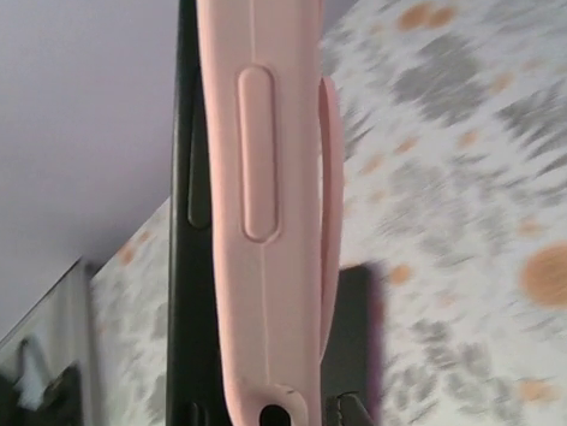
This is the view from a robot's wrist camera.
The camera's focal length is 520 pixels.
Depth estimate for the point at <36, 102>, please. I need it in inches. Roughly 26.8 inches.
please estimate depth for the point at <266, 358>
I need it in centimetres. The camera is 5.8 centimetres from the point at <266, 358>.
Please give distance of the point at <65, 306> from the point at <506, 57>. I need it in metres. Just about 0.670 metres.
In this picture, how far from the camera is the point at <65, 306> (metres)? Roughly 0.771 metres from the viewpoint.
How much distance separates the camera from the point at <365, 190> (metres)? That's 0.487 metres.
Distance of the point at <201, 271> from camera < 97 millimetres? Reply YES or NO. YES
